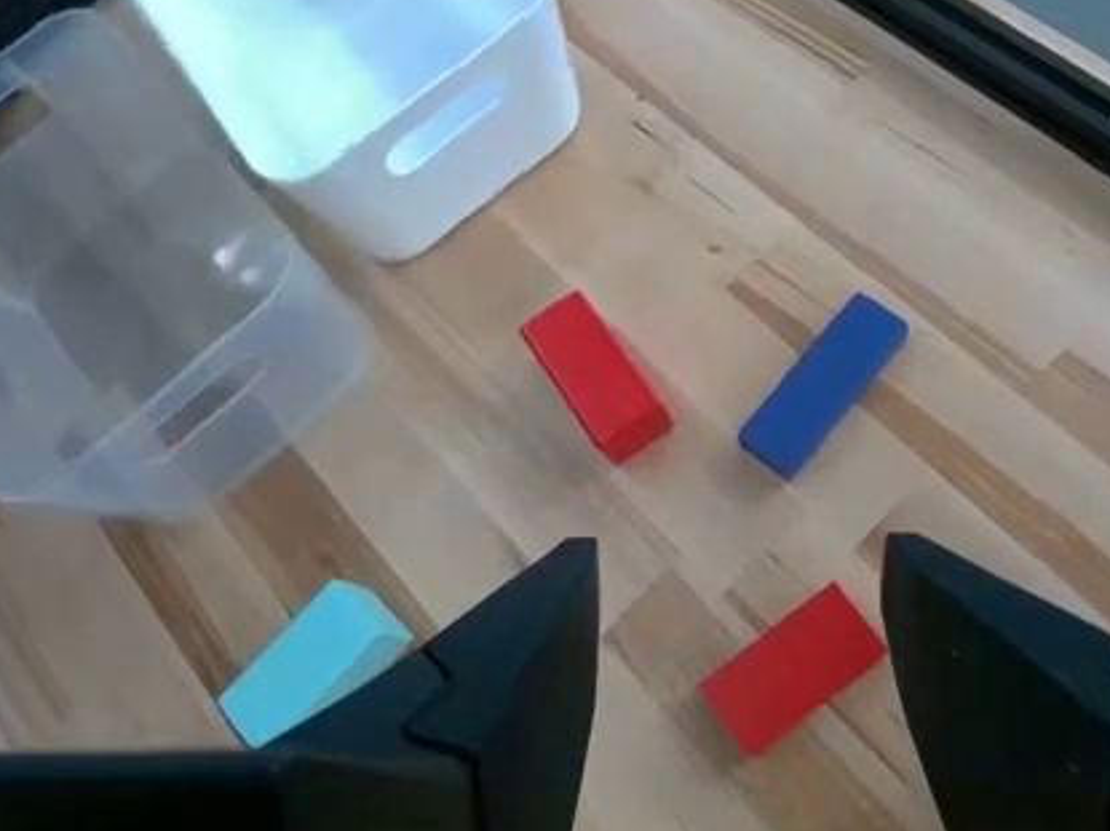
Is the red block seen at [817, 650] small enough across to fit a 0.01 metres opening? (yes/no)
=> No
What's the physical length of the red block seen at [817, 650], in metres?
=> About 0.060 metres
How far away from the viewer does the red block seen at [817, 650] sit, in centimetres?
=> About 30.0 centimetres
